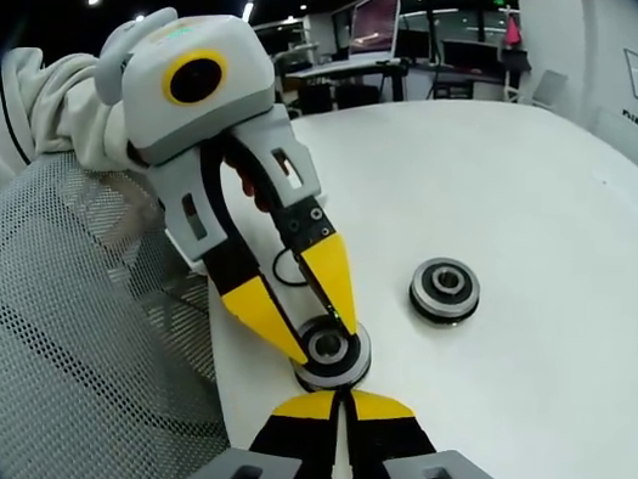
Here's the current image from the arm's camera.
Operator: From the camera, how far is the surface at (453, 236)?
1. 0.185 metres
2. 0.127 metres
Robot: 1.
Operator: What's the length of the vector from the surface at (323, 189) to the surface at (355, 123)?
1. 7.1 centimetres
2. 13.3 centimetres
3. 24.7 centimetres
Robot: 3.
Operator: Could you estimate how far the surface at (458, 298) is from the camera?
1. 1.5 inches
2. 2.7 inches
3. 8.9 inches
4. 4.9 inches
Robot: 4.
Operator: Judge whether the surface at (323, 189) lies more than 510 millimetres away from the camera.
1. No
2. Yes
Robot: 1.
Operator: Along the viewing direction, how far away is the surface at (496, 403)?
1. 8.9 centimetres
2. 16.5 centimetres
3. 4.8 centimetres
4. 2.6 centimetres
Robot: 1.
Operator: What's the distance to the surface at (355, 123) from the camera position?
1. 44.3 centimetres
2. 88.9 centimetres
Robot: 1.
